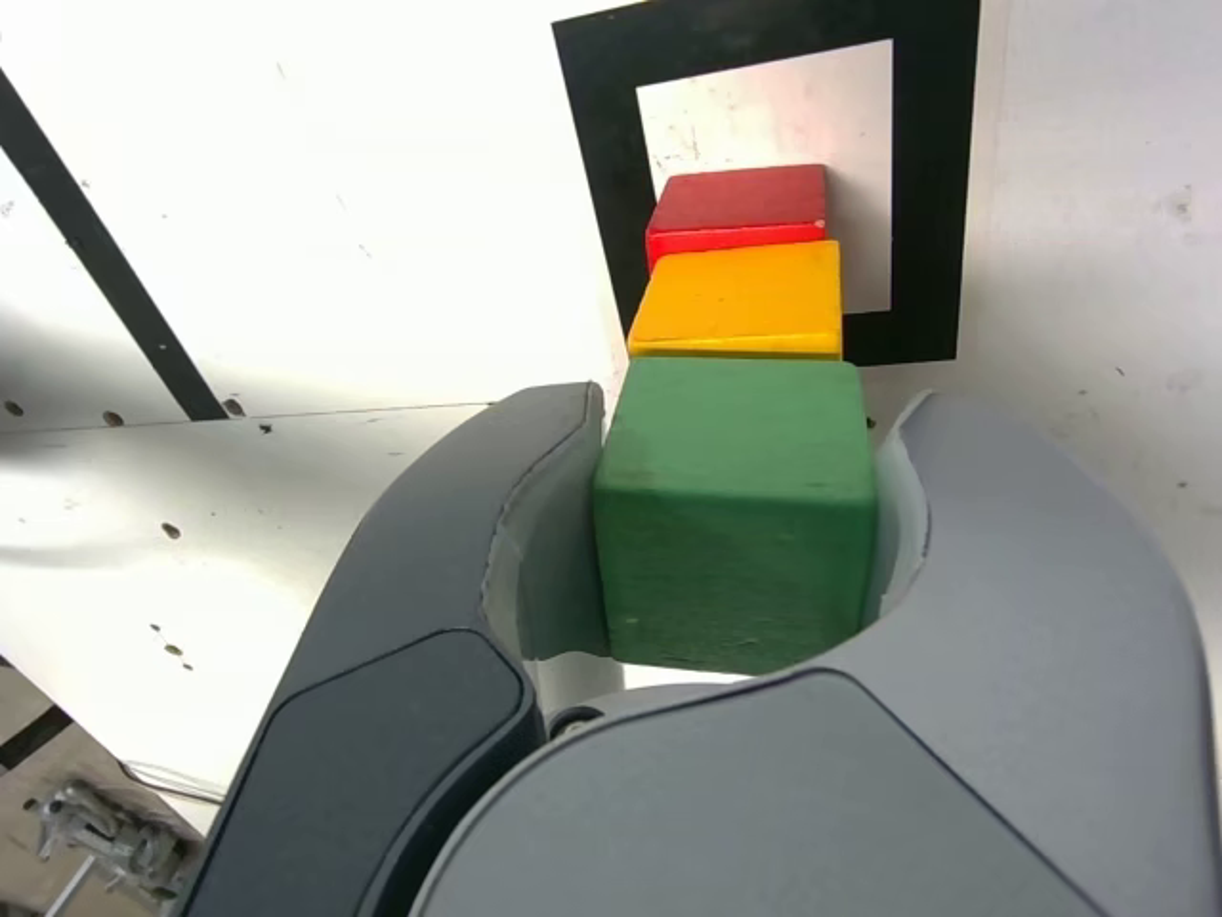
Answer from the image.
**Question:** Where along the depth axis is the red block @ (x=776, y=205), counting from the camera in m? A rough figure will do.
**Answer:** about 0.17 m

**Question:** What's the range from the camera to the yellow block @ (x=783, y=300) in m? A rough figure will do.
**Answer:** about 0.15 m

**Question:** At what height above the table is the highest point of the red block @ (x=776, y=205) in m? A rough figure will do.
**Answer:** about 0.04 m

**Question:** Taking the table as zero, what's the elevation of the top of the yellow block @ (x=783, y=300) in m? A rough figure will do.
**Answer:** about 0.08 m

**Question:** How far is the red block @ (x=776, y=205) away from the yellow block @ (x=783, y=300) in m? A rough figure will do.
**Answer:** about 0.04 m

